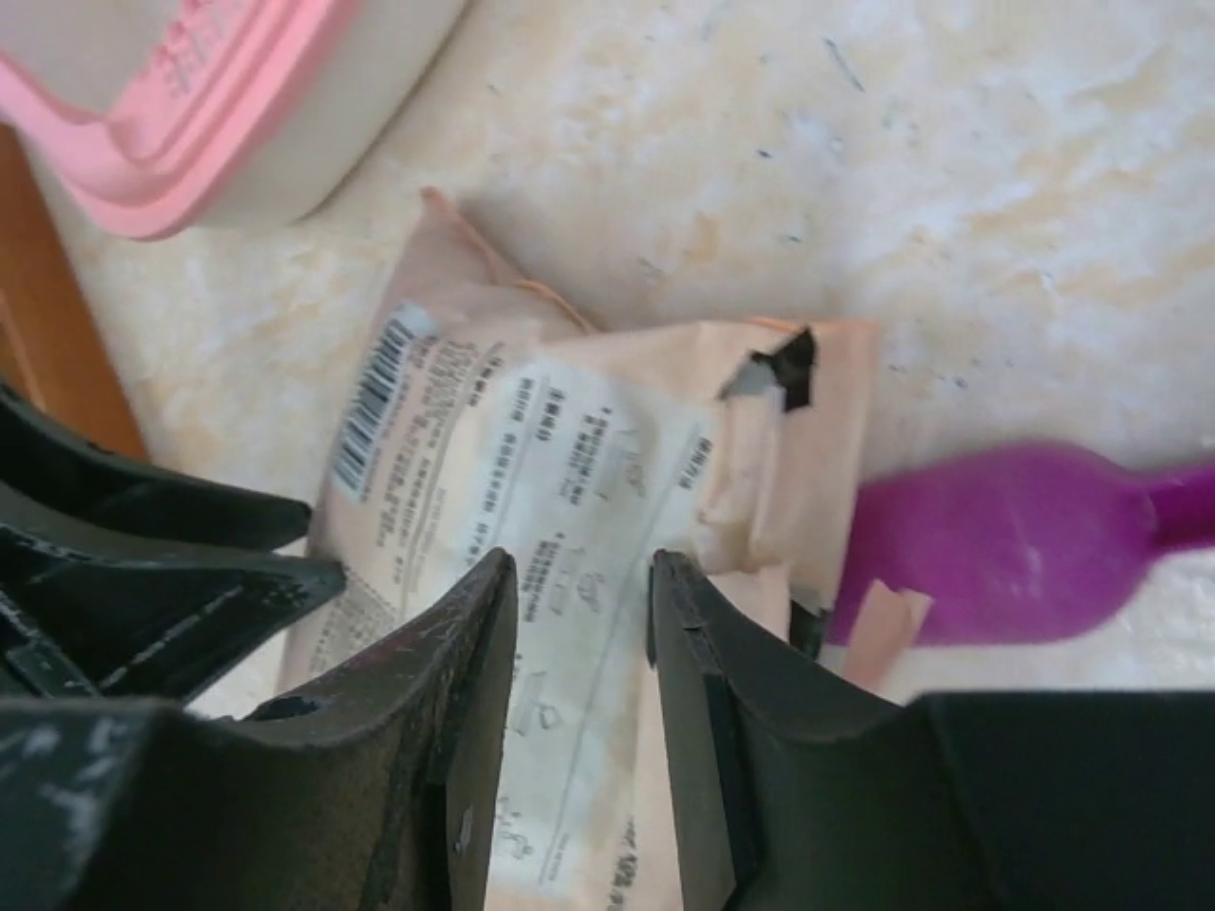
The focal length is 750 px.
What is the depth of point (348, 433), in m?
0.271
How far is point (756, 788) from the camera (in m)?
0.062
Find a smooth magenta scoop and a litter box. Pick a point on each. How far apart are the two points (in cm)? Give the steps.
Smooth magenta scoop: at (1007, 541), depth: about 19.6 cm
Litter box: at (190, 162), depth: about 29.0 cm
Difference across the image: about 30.4 cm
Depth difference = 29.0 - 19.6 = 9.4 cm
Distance = sqrt(difference across the image^2 + depth difference^2) = sqrt(30.4^2 + 9.4^2) = 31.8 cm
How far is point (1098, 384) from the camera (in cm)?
22.7
